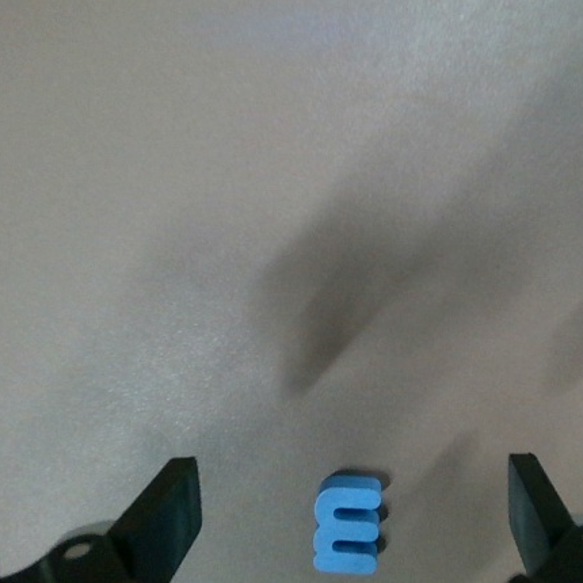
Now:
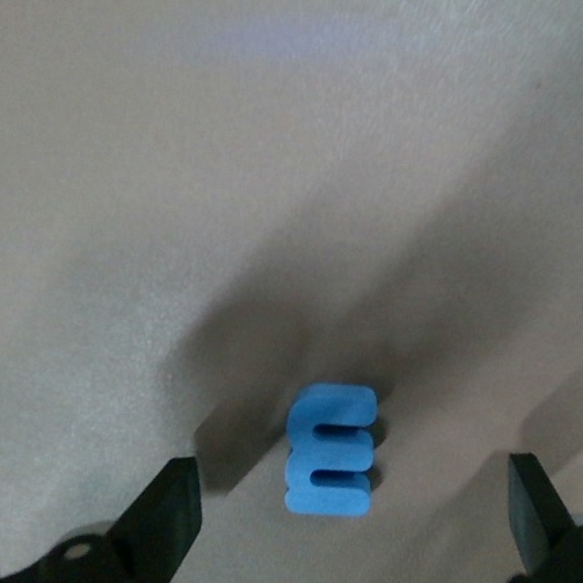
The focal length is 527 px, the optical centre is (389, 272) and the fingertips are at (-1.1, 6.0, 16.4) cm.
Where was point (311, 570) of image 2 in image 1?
out of view
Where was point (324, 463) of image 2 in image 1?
[342, 535]
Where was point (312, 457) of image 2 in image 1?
[333, 531]
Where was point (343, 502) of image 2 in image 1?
[357, 564]
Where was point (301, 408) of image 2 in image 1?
[325, 496]
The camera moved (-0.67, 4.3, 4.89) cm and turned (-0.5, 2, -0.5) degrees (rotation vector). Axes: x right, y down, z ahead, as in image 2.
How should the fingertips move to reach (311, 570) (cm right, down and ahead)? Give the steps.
In image 1: out of view, so can't triangulate
Depth ≈ 16.0 cm
Right of the camera ≈ -2.4 cm
Down from the camera ≈ 9.2 cm
Offset = (right, down, depth) - fingertips = (-2.4, 9.2, 16.0) - (-1.1, 6.0, 16.4) = (-1.3, 3.2, -0.4) cm
If I closed now, would that point be between the fingertips? no
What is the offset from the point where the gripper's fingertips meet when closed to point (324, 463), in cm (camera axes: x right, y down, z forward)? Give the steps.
In image 1: (342, 535)
Lens distortion: small
With the camera's turn undone = (342, 535) rotated by (0.5, -2, 0.5) degrees = (321, 530)
Disparity in y = 530 - 463 = 67 px
Pixels from centre = 530 - 272 = 258 px
Depth = (focal length · move down - pixels from centre · move ahead) / disparity = (527 · 4.3 - 258 · 4.89) / 67 = (2266.1 - 1261.62) / 67 = 1004.48 / 67 = 15.0 cm
Right of the camera = (x - centre x) · depth / focal length = (324 - 389) · 15.0 / 527 = -1.9 cm
Down from the camera = (y - centre y) · depth / focal length = (463 - 272) · 15.0 / 527 = 5.4 cm
Offset = (right, down, depth) - fingertips = (-1.9, 5.4, 15.0) - (-1.1, 6.0, 16.4) = (-0.8, -0.6, -1.4) cm
If I closed now, would that point be between the fingertips? yes
